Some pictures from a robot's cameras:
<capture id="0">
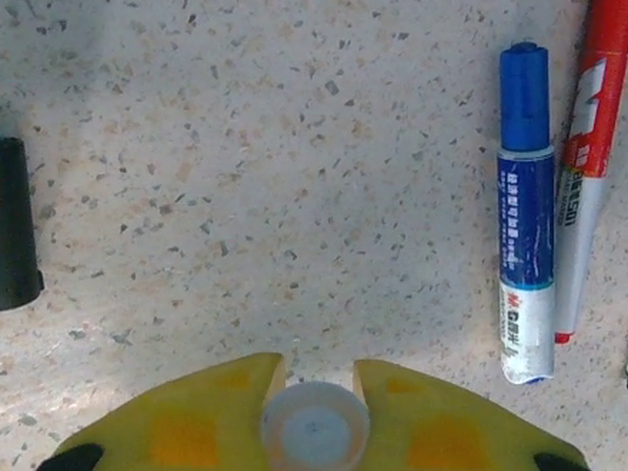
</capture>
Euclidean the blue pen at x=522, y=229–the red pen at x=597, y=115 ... 0.050 m
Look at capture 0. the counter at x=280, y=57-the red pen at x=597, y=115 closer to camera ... the counter
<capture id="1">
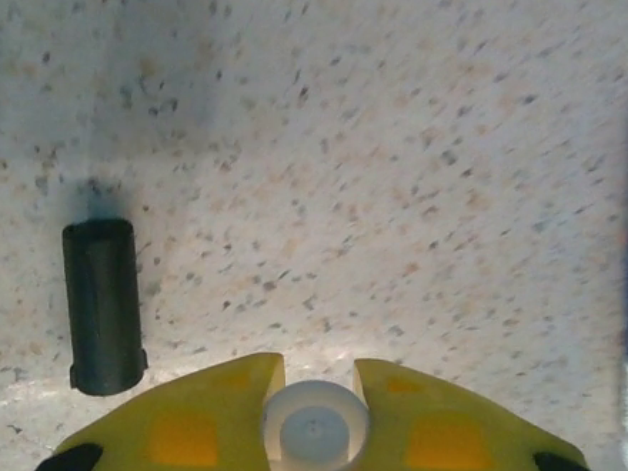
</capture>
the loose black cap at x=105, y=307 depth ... 0.120 m
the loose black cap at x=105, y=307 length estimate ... 0.040 m
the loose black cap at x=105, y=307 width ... 0.015 m
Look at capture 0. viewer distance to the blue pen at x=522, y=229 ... 0.192 m
